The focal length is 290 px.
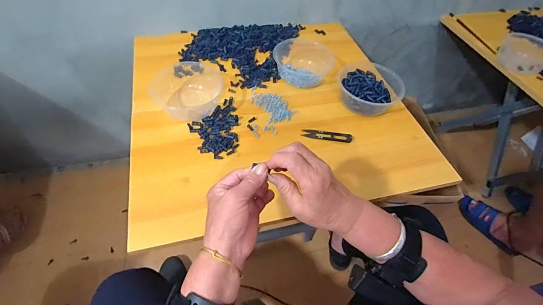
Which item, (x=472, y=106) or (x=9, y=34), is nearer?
(x=9, y=34)

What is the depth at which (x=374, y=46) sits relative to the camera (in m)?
0.911

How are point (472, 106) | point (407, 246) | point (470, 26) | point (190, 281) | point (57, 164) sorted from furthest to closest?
1. point (472, 106)
2. point (57, 164)
3. point (470, 26)
4. point (407, 246)
5. point (190, 281)

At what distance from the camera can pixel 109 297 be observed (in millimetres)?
431

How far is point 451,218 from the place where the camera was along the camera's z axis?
3.191ft

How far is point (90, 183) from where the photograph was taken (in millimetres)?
1000

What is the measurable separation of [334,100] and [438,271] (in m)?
0.407

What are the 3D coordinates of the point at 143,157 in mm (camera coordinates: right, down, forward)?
(-223, 9, 499)

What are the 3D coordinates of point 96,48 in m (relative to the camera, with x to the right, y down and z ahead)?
(-0.457, -0.272, 0.747)

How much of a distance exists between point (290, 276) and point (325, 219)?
0.602m

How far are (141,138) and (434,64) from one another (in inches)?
39.72

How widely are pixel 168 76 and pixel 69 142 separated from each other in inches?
21.94

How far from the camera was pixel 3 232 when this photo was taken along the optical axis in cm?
84.9

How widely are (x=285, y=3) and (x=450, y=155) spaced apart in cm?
88.1

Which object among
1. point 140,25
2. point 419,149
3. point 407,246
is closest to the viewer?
point 407,246

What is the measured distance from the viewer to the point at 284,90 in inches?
25.59

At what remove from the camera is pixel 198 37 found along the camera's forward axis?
29.21 inches

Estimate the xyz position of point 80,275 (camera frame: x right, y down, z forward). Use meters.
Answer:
(-0.542, 0.349, 0.811)

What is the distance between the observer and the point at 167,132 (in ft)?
1.784

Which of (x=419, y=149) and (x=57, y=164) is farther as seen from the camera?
(x=57, y=164)

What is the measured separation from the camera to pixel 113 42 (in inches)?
29.51

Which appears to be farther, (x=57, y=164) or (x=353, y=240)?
(x=57, y=164)

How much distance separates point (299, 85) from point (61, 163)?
0.900m
